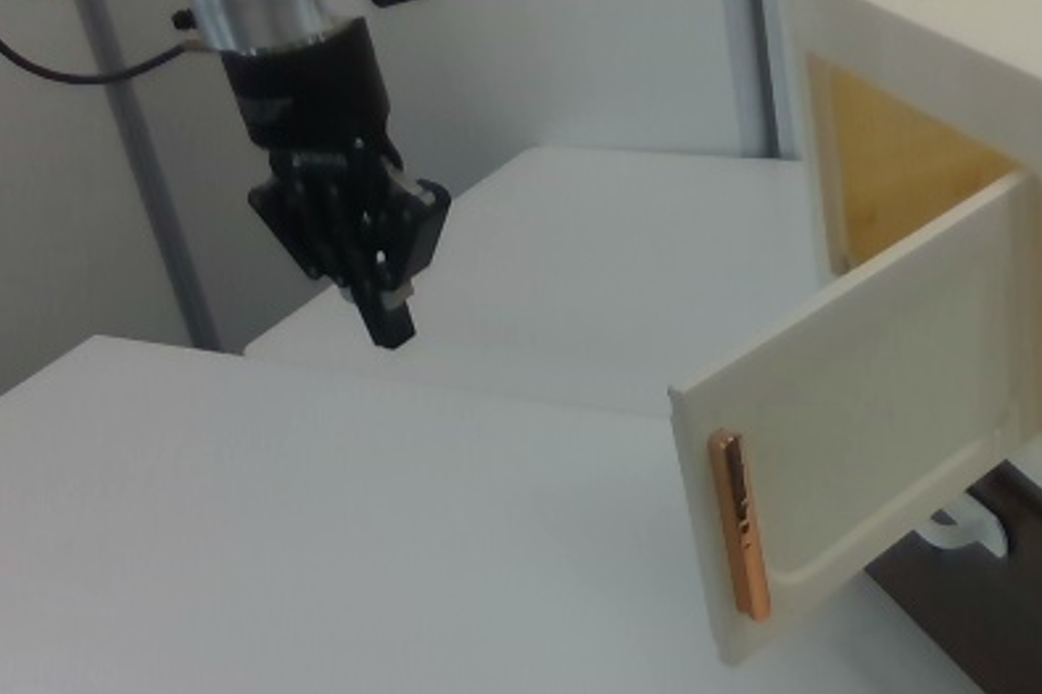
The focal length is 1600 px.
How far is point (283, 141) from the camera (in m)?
0.813
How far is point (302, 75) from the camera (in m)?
0.795
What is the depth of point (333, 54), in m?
0.798
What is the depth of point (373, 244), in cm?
86.5
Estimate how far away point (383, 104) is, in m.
0.836
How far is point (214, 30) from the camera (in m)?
0.783
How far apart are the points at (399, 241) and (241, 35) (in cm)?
12.8
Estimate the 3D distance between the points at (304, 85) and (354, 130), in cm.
3.4
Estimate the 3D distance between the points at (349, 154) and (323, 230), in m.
0.054
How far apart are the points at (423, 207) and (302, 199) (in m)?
0.075
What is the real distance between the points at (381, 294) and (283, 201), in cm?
7.4
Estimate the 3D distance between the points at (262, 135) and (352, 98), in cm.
5.0
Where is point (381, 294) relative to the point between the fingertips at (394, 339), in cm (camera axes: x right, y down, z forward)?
-0.1, -2.2, -2.8
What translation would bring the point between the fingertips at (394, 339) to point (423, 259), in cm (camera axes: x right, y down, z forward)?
2.4, -3.9, -4.0
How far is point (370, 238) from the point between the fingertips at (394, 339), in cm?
7.1
